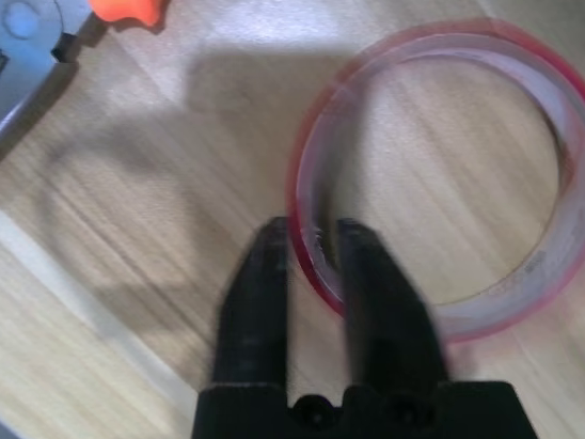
Taking depth into account, what's the distance between the surface at (426, 143) and the surface at (287, 169) (cm)? Tell me briefly. Somewhere around 3.8 cm.
How far does the surface at (370, 100) lie from the point of view of this shot (cm)? Tell me briefly. I'd say 11.2 cm.
What's the camera depth reading for the surface at (323, 223) (cm)? Tell me briefly. Around 11.8 cm.
Distance of the surface at (95, 200) from the lens (cm)? Tell me briefly. 11.4 cm from the camera.
Please compute the straight-line distance between the surface at (562, 135) and the surface at (323, 223). Use cm. Tell me briefly. Approximately 6.8 cm.
